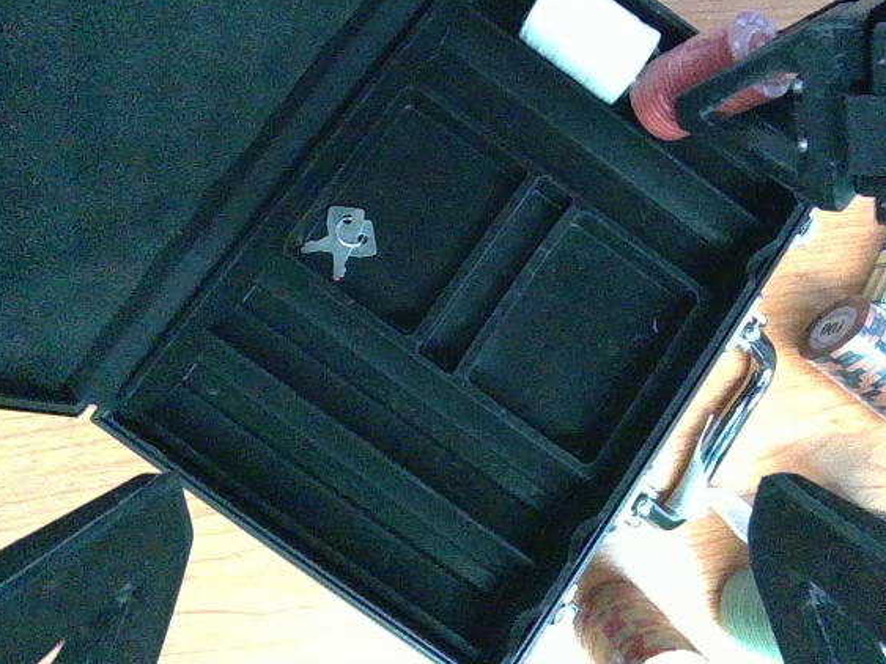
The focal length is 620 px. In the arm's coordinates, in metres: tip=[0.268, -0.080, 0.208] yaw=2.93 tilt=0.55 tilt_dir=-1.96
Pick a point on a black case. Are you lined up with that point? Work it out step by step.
Black case: pixel (430, 427)
Where the gripper would land: (425, 410)
Error right in the image ≈ 0.001 m
Error up in the image ≈ -0.007 m
Image right, in the arm's axes = (cos(yaw), sin(yaw)) = (cos(2.93), sin(2.93)) = (-0.978, 0.210)
Image up, in the arm's axes = (-sin(yaw), cos(yaw)) = (-0.210, -0.978)
Move = error right × image right + error up × image up = 0.001 × (-0.978, 0.210) + (-0.007) × (-0.210, -0.978) = (0.000, 0.007) m
New position = tip + move = (0.268, -0.080) + (0.000, 0.007) = (0.268, -0.073) m
Length of the move = √(0.000² + 0.007²) = 0.007 m
Lined up (within 0.02 m)? 0.007 < 0.02, so yes
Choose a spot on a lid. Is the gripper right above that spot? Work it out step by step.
Lid: pixel (140, 51)
Where the gripper would land: (425, 410)
Error right in the image ≈ -0.096 m
Error up in the image ≈ 0.123 m
Image right, in the arm's axes = (cos(yaw), sin(yaw)) = (cos(2.93), sin(2.93)) = (-0.978, 0.210)
Image up, in the arm's axes = (-sin(yaw), cos(yaw)) = (-0.210, -0.978)
Move = error right × image right + error up × image up = -0.096 × (-0.978, 0.210) + 0.123 × (-0.210, -0.978) = (0.068, -0.140) m
New position = tip + move = (0.268, -0.080) + (0.068, -0.140) = (0.336, -0.220) m
Length of the move = √(0.068² + (-0.140)²) = 0.156 m
Lined up (within 0.02 m)? 0.156 ≥ 0.02, so no
